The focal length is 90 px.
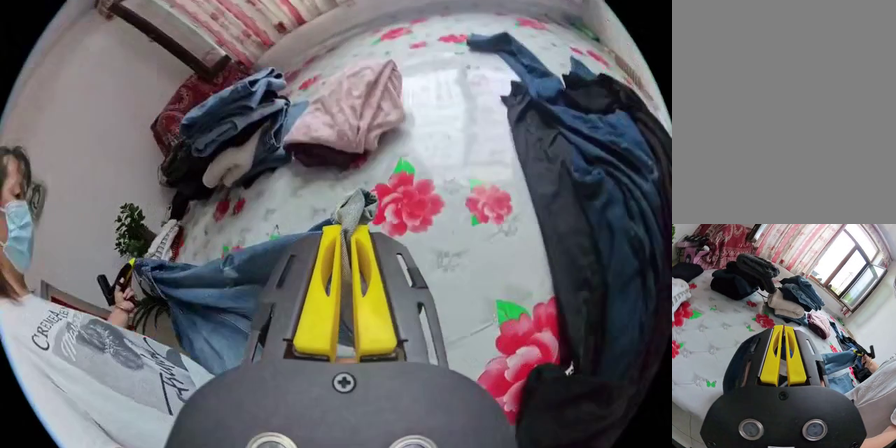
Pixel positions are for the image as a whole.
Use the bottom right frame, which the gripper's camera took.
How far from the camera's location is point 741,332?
0.415 meters

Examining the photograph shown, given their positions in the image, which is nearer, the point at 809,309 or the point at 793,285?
the point at 793,285

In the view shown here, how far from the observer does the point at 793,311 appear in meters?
0.649

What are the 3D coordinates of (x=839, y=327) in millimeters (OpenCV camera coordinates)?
(1221, -171, 1744)

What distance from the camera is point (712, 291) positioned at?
0.438m

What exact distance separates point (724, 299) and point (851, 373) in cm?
128.6

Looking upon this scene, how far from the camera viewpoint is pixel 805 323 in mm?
795

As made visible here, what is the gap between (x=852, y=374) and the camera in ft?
2.498

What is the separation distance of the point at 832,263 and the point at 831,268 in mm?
131

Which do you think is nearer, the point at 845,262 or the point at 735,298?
the point at 735,298

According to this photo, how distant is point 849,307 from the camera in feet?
5.719

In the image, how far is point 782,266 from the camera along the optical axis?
1289 mm

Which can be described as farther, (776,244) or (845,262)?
(845,262)

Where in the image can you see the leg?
[838, 359]

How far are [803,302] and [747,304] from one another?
1.298 feet

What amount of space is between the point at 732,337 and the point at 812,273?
79.87 inches

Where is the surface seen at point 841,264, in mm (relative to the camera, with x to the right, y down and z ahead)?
(1363, -1617, 1384)

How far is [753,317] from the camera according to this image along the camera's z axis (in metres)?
0.527
